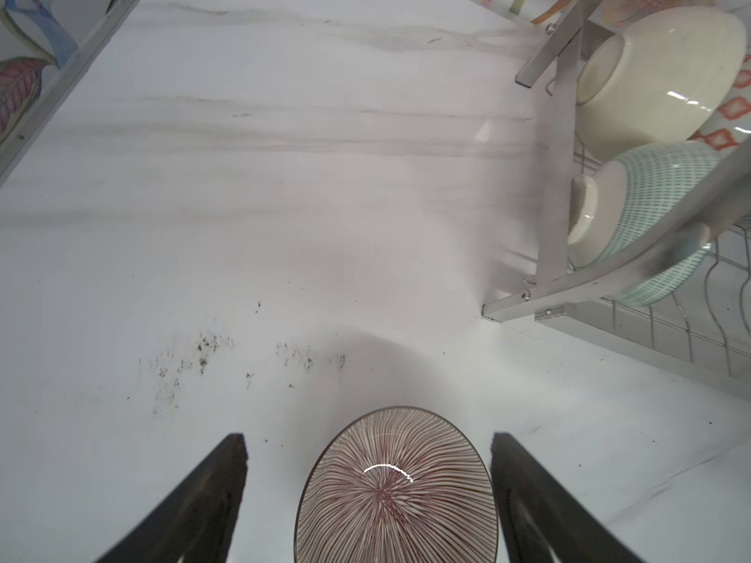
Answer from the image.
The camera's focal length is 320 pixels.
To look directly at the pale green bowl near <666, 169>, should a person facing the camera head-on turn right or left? Left.
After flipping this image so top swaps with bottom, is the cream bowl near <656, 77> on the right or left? Right.
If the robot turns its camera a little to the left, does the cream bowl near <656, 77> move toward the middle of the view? No.
